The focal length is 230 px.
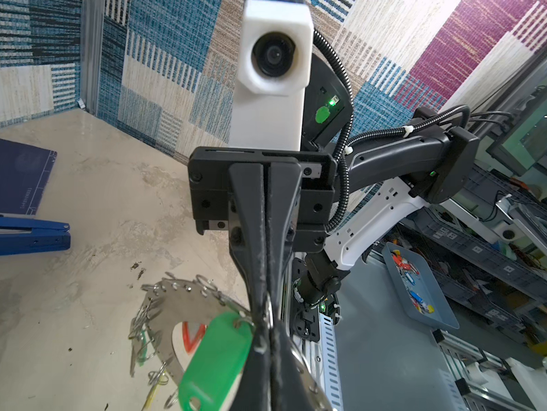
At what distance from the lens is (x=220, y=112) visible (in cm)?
68.2

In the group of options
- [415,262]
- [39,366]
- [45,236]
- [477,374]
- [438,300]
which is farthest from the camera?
[415,262]

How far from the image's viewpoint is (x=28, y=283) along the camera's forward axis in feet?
1.088

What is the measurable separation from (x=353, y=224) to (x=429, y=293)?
0.614 meters

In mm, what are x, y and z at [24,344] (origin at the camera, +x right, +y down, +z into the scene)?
(-319, 166, 290)

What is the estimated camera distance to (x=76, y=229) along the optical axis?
41.6cm

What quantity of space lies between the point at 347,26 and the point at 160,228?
2.028 feet

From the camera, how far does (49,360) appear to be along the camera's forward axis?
0.958 feet

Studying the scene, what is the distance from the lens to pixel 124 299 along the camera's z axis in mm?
381

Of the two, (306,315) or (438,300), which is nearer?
(306,315)

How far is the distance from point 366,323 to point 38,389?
0.630 m

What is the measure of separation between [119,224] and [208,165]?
431 mm

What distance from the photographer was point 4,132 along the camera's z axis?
480 mm

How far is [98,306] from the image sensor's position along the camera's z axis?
0.356 m

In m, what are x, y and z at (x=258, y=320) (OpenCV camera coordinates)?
(-0.006, 0.041, 0.089)

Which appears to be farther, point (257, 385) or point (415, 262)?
point (415, 262)

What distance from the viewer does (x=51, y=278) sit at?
0.350 m
